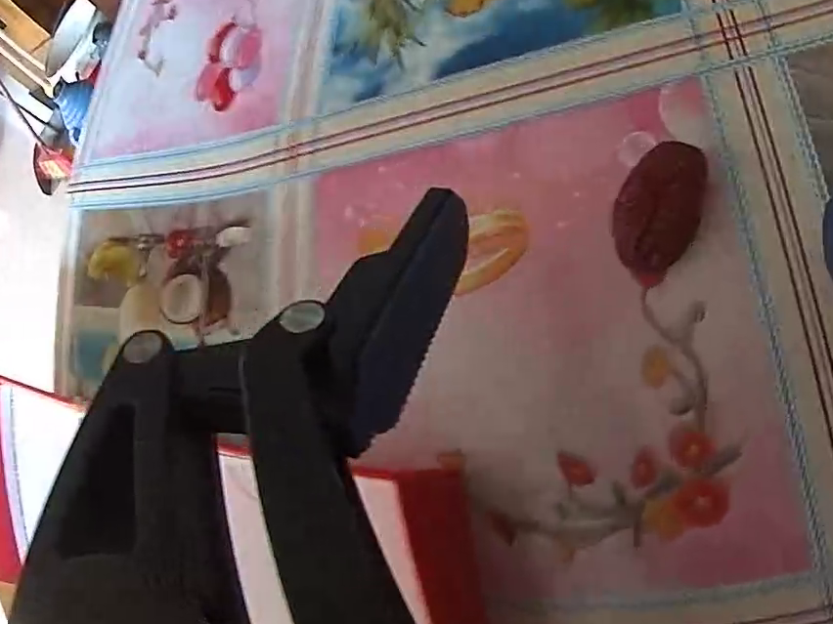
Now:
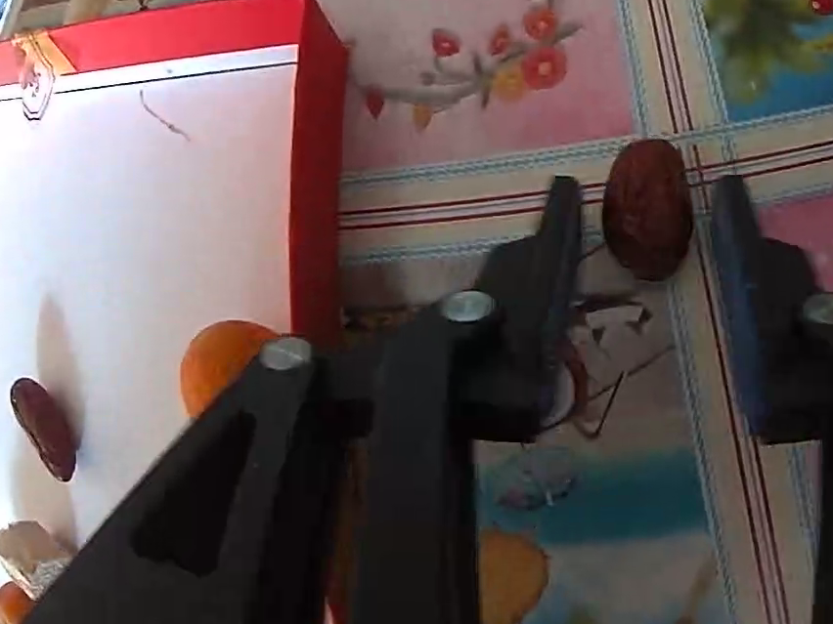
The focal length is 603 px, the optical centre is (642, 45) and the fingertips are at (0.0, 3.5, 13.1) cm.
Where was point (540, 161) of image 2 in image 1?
[709, 599]
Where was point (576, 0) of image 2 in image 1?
[732, 413]
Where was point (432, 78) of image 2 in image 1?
[568, 511]
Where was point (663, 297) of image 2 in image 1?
out of view
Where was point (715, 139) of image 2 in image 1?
out of view
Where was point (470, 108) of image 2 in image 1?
[621, 546]
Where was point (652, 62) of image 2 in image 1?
[831, 487]
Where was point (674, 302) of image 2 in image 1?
out of view
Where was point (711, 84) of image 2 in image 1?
out of view
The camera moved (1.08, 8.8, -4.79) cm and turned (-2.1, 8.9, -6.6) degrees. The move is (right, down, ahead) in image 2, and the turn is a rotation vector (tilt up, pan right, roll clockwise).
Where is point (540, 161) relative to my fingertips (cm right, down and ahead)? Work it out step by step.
In image 1: (709, 599)
Lens distortion: too large to triangulate
Estimated depth ≈ 13.9 cm
Right of the camera = (x - centre x) · depth / focal length = (540 - 642) · 13.9 / 603 = -2.4 cm
Down from the camera = (y - centre y) · depth / focal length = (161 - 45) · 13.9 / 603 = 2.7 cm
Offset = (right, down, depth) - fingertips = (-2.4, 2.7, 13.9) - (0.0, 3.5, 13.1) = (-2.4, -0.8, 0.8) cm
Between the fingers? maybe
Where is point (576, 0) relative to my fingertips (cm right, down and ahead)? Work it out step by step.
In image 1: (732, 413)
Lens distortion: too large to triangulate
Estimated depth ≈ 16.2 cm
Right of the camera = (x - centre x) · depth / focal length = (576 - 642) · 16.2 / 603 = -1.8 cm
Down from the camera = (y - centre y) · depth / focal length = (0 - 45) · 16.2 / 603 = -1.2 cm
Offset = (right, down, depth) - fingertips = (-1.8, -1.2, 16.2) - (0.0, 3.5, 13.1) = (-1.8, -4.7, 3.1) cm
Between the fingers? no
